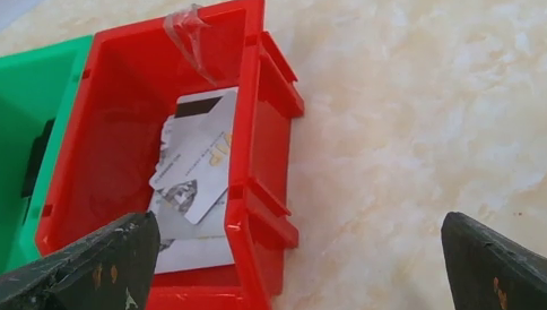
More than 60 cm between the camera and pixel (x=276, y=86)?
No

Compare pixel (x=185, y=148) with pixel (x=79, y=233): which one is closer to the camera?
Between pixel (x=185, y=148) and pixel (x=79, y=233), the lens is nearest to pixel (x=79, y=233).

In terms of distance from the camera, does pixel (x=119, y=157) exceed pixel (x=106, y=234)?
Yes

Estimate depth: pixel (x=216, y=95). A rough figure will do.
The distance from the camera to pixel (x=216, y=95) is 35 cm.

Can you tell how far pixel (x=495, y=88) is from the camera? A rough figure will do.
Pixel (x=495, y=88) sits 28 cm from the camera.

